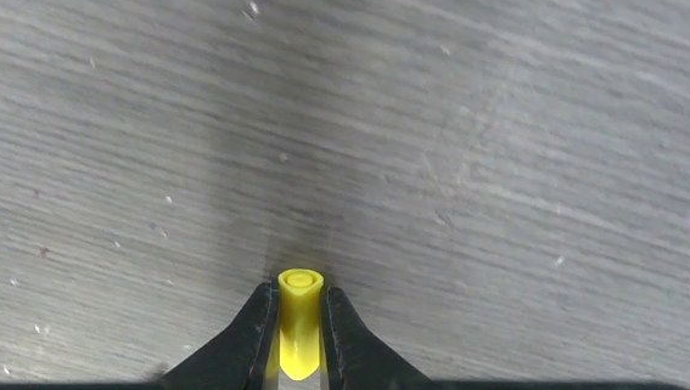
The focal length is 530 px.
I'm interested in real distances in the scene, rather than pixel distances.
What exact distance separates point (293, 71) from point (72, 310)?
0.316 feet

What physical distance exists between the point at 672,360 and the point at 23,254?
193 millimetres

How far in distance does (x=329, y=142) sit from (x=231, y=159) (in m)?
0.025

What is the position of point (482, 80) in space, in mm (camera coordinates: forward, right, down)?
(127, 32, -26)

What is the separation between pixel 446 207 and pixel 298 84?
49mm

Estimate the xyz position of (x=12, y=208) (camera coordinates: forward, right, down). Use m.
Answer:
(0.135, -0.090, 0.003)

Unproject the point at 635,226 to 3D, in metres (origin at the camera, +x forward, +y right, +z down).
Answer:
(0.143, 0.076, 0.009)

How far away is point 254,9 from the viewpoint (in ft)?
0.392

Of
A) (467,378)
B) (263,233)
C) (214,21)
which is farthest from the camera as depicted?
(467,378)

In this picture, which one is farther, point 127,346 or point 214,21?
point 127,346

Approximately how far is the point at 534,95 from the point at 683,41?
3.3 centimetres

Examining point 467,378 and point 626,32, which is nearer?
point 626,32

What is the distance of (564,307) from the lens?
153mm

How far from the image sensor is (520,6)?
121mm

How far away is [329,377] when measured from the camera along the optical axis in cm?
8.8

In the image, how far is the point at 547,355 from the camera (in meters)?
0.159

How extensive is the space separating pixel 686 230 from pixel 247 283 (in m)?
0.119

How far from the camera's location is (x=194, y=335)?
0.153 metres

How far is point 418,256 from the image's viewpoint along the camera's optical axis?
145mm

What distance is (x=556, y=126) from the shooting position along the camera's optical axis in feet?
0.434

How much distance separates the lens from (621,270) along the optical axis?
5.84 inches

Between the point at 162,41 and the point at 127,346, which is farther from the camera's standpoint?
the point at 127,346

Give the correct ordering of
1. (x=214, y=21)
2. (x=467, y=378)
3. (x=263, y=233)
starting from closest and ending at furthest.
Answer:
(x=214, y=21) < (x=263, y=233) < (x=467, y=378)
